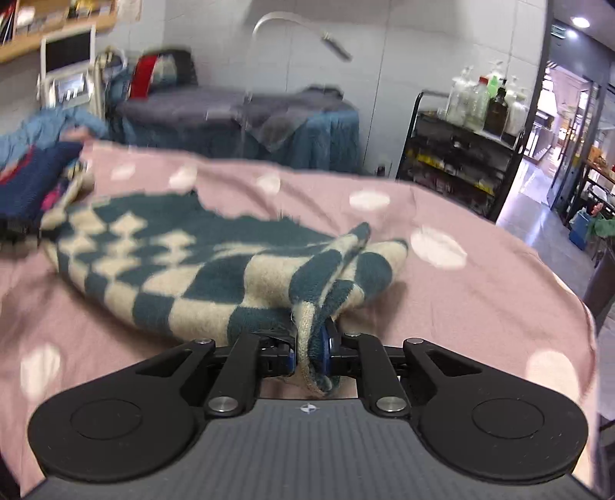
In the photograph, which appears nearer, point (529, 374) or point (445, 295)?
point (529, 374)

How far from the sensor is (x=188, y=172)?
582 mm

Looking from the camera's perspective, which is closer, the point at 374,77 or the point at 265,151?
the point at 265,151

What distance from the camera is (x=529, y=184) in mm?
3180

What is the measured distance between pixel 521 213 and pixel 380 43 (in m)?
2.54

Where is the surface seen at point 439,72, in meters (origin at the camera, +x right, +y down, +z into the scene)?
(0.578, -0.788, 1.011)

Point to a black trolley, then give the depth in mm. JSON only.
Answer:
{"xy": [461, 146], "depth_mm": 728}

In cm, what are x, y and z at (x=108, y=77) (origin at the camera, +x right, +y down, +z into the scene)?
(-146.4, -125.2, 142.0)

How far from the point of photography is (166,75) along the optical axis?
5.965 ft

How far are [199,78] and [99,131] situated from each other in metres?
1.40

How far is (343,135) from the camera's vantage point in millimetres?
1137

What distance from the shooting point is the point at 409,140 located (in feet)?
2.73

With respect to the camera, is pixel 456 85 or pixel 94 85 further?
pixel 94 85

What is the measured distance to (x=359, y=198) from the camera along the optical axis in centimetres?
48.2

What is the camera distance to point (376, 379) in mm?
65

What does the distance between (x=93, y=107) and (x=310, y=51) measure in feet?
4.05

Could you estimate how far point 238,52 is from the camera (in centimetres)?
159.3

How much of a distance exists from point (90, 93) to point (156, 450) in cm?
173.6
